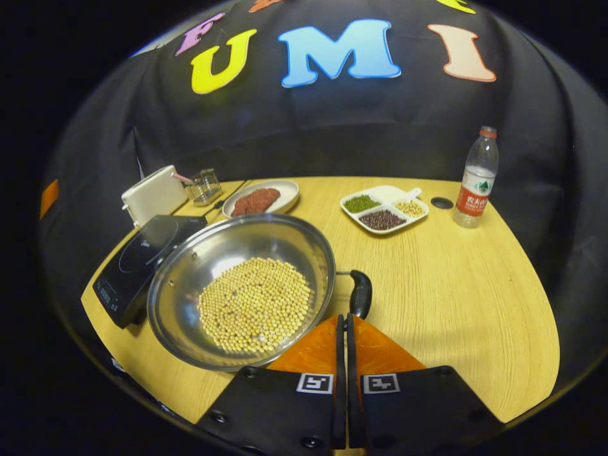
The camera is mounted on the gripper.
At what distance from the camera does the steel pot near [209, 253] appear? about 0.336 metres
Distance of the wooden table near [446, 285] from the lens? about 0.227 metres
Please tell me the depth of the point at [405, 368] as seen from the camera. about 0.066 metres
does the camera sit more than 0.1 metres from the bottle cap near [489, 132] yes
Estimate how far from the lens the point at [194, 156] is. about 0.763 metres
Order the point at [460, 142] and the point at [223, 254] by distance to the camera: which is closest? the point at [223, 254]
Looking at this photo, what's the depth of the point at [245, 268]? about 0.329 metres
what is distance of the point at [358, 187] to the camera about 0.544 metres
